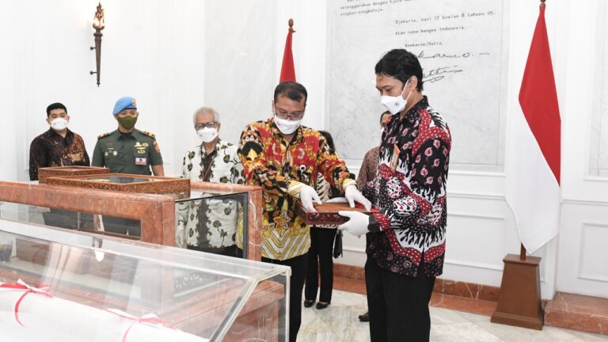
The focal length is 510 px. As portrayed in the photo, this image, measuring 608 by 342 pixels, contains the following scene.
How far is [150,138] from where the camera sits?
457 centimetres

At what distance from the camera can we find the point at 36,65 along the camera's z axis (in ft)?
15.5

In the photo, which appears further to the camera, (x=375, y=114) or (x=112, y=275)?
(x=375, y=114)

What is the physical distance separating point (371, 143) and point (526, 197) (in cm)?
171

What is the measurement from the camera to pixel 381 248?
2148mm

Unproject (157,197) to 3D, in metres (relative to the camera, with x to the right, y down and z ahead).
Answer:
(-0.33, 0.06, 1.14)

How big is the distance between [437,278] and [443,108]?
5.32 feet

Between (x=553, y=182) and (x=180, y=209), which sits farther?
(x=553, y=182)

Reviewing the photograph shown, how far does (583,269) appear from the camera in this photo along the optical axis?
428 cm

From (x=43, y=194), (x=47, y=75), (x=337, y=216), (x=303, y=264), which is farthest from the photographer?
(x=47, y=75)

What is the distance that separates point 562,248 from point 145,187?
13.3 ft

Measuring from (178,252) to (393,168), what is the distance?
1.24 metres

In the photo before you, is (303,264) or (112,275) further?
(303,264)

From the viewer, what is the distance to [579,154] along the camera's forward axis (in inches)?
167

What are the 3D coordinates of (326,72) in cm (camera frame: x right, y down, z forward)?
(24, -105, 541)

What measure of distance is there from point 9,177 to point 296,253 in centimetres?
341

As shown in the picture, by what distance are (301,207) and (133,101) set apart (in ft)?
8.95

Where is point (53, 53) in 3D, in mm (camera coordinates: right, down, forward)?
(-2408, -1130, 4871)

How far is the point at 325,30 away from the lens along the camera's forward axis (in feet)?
17.7

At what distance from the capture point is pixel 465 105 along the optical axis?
4.72m

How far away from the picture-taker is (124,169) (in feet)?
14.4

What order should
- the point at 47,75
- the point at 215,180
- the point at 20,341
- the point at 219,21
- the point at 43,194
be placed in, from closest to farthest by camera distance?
the point at 20,341 → the point at 43,194 → the point at 215,180 → the point at 47,75 → the point at 219,21

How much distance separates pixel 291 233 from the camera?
2.35 metres
